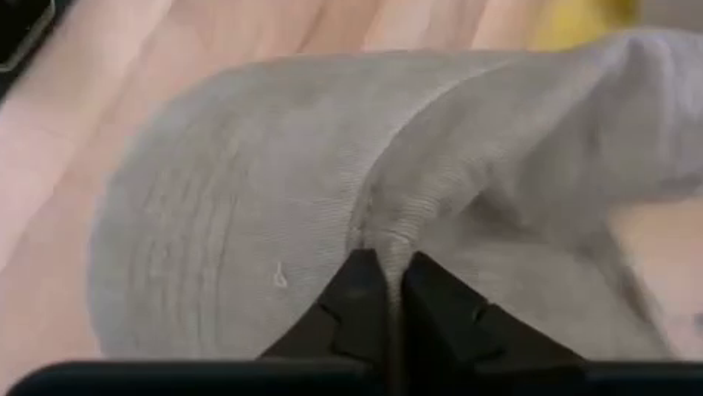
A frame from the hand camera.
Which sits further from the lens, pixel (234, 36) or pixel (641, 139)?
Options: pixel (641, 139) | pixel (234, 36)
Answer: pixel (234, 36)
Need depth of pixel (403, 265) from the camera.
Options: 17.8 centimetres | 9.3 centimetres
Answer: 9.3 centimetres
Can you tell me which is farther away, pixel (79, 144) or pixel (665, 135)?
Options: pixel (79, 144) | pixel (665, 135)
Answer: pixel (79, 144)
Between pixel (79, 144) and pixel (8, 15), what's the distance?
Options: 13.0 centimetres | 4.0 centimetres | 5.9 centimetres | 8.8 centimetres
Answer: 5.9 centimetres
